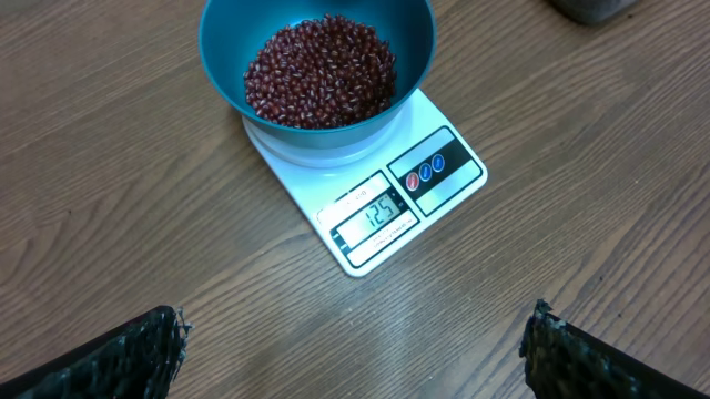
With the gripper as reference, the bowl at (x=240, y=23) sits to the left.
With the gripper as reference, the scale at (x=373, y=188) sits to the right.
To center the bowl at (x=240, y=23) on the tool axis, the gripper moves 9 cm left and 7 cm up.
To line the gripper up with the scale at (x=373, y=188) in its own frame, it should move 1 cm right and 5 cm down.
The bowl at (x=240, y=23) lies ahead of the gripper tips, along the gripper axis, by 25 cm.
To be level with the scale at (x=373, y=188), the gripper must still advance 21 cm.
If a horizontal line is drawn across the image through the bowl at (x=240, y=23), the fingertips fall below it.
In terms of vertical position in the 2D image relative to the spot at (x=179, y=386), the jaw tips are further up.
